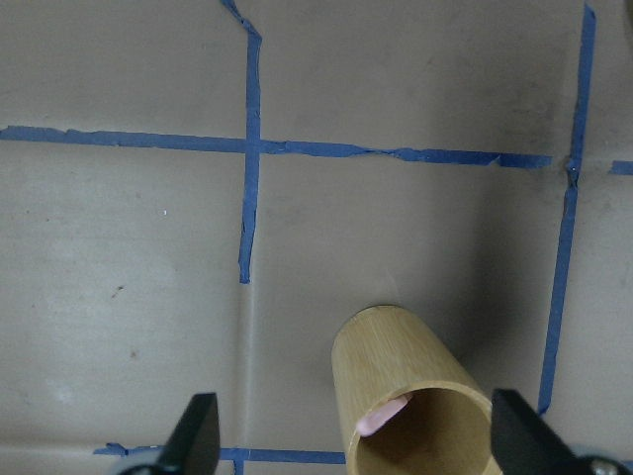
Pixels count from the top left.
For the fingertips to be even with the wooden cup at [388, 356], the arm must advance 4.0 in.
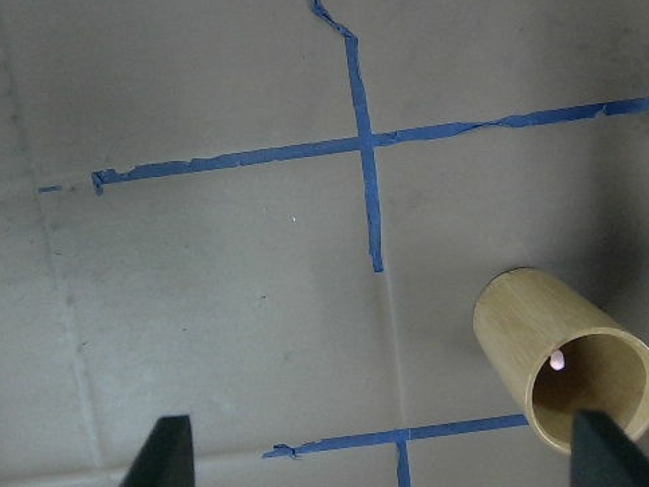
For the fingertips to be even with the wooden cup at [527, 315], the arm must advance 9.5 in.
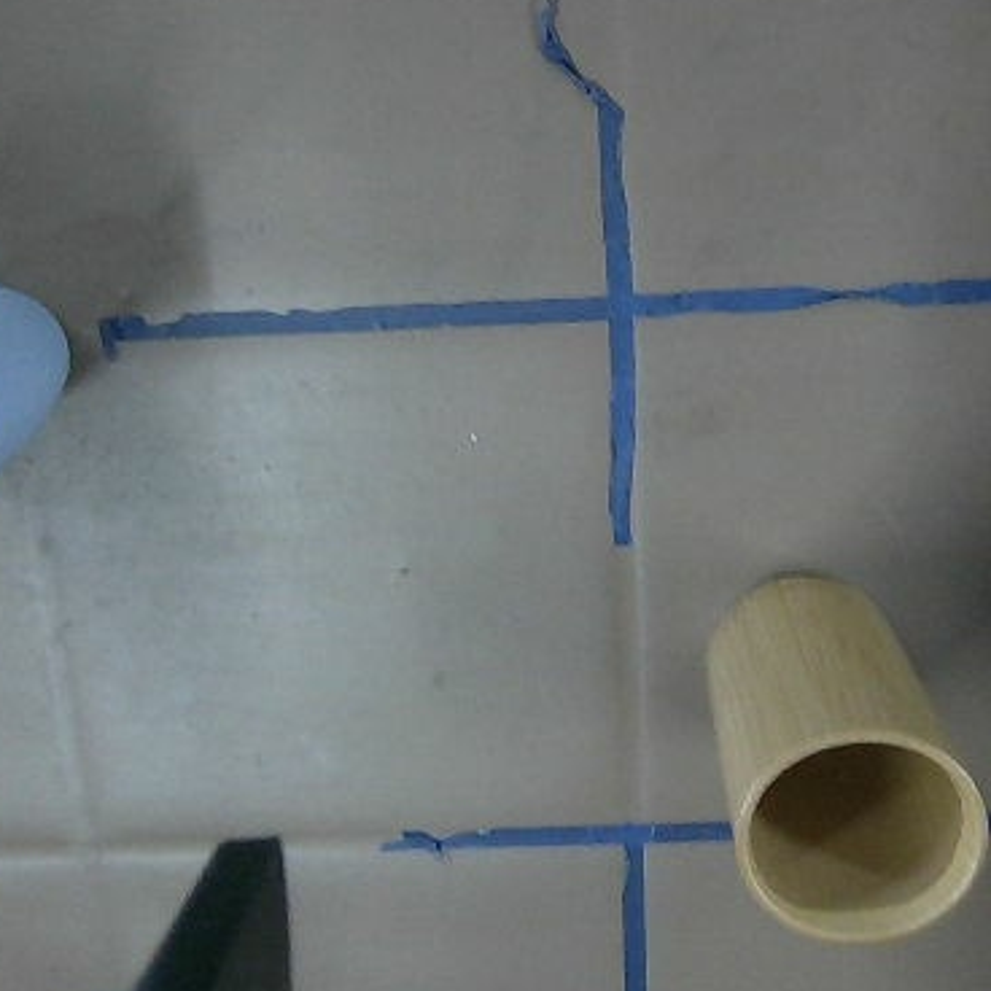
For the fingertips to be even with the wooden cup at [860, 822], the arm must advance 11.6 in.
